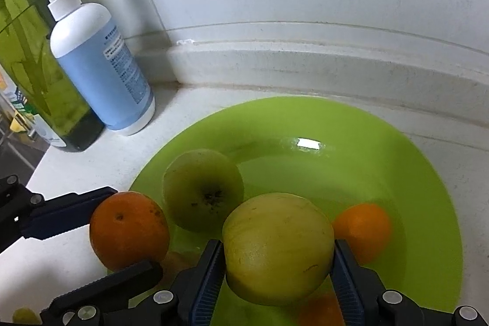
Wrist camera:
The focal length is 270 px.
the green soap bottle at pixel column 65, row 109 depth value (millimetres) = 205
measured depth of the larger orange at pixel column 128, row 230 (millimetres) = 105
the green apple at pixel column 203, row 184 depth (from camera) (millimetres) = 140
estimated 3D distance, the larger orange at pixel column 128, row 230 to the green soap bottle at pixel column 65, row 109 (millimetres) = 199
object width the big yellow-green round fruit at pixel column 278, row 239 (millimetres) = 44
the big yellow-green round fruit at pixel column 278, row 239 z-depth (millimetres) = 97
